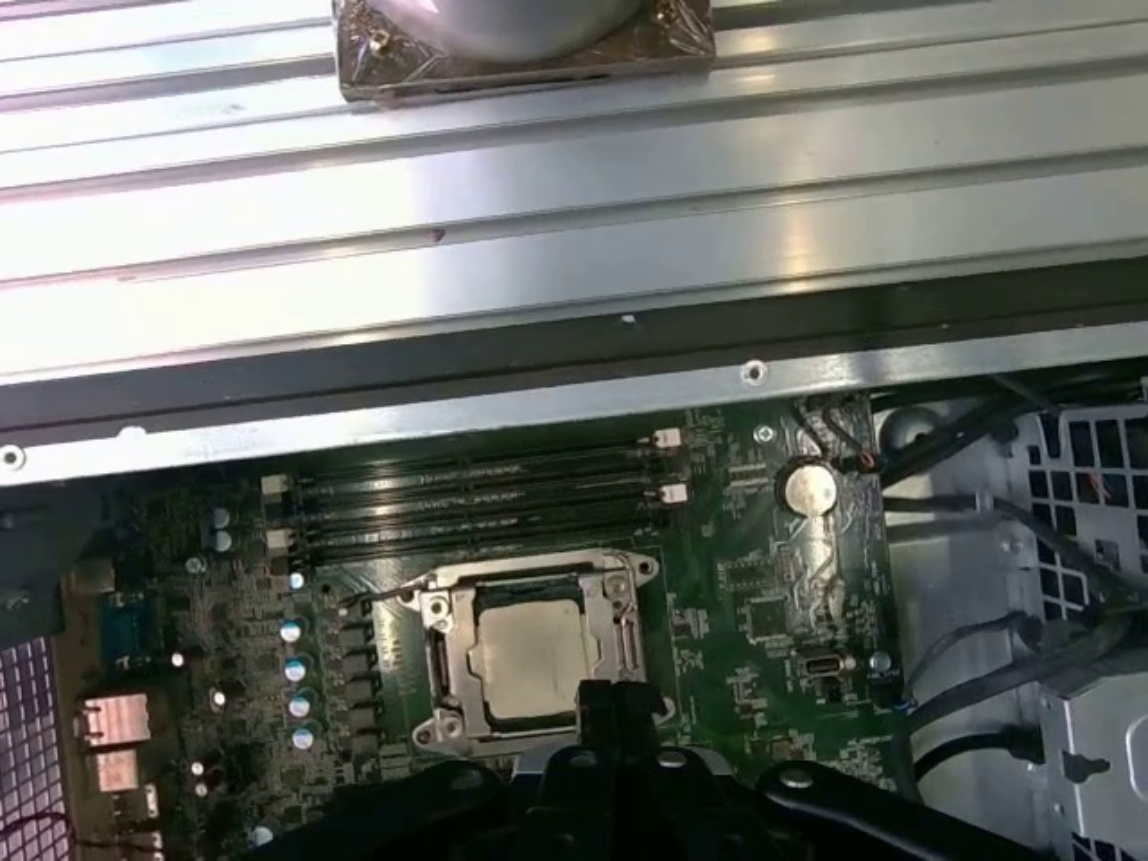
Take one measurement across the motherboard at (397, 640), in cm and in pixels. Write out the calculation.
Real size ≈ 30.9 cm
Edge pixels: (101, 675), (890, 584)
Apparent size = sqrt((890 - 101)^2 + (675 - 584)^2) = 794 px
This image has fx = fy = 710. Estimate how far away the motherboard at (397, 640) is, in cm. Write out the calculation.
Depth = focal length * real size / apparent size = 710 * 30.9 / 794 = 27.6 cm
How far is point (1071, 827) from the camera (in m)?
0.202
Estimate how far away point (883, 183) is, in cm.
30.9
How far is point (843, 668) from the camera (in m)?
0.269
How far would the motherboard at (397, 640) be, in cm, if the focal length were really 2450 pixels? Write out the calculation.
Depth = focal length * real size / apparent size = 2450 * 30.9 / 794 = 95.3 cm
